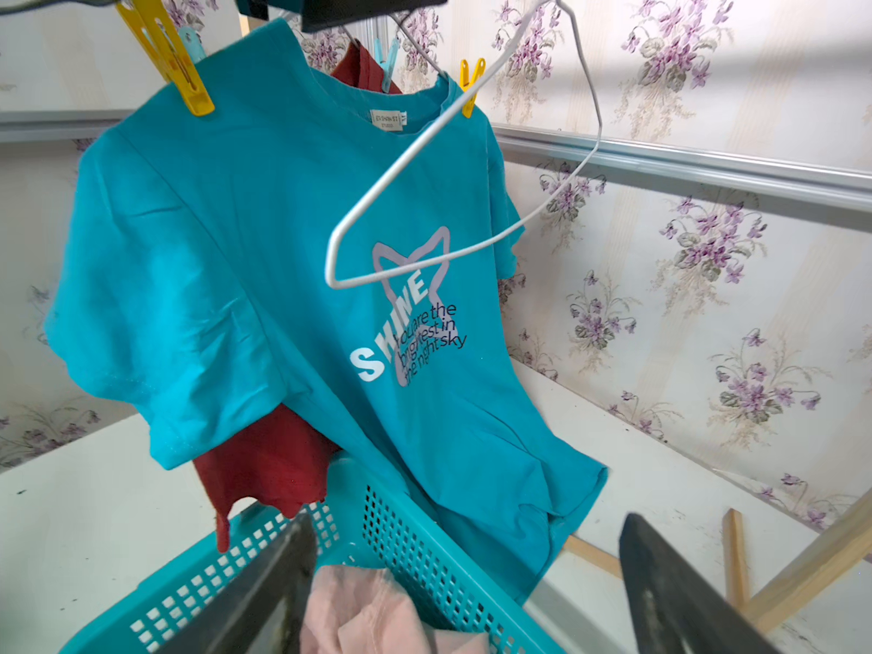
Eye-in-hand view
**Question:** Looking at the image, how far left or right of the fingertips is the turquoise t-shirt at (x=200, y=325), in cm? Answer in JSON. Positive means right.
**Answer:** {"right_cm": -16.0}

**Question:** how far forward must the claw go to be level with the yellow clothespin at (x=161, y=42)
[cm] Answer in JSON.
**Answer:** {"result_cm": 16.6}

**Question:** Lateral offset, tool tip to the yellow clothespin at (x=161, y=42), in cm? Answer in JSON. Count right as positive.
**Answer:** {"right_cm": -15.9}

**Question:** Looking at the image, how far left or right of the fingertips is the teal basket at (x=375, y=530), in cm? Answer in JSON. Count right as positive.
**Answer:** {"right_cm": -10.2}

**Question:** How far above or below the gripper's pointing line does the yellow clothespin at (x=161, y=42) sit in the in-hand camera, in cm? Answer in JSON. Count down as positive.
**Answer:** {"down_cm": -12.5}

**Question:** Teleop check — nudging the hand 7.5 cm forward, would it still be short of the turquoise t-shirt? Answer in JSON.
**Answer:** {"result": true}

